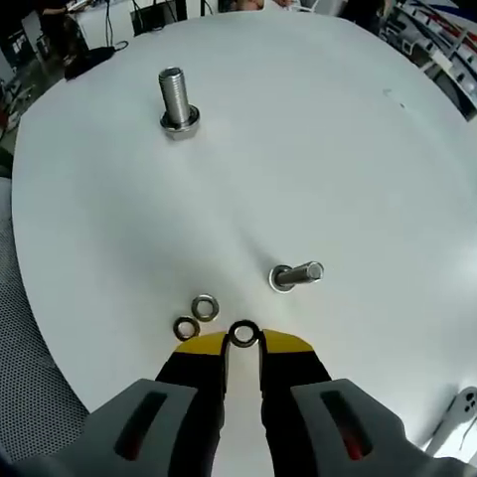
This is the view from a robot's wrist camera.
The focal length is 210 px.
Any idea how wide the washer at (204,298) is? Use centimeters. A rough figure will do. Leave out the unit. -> 2
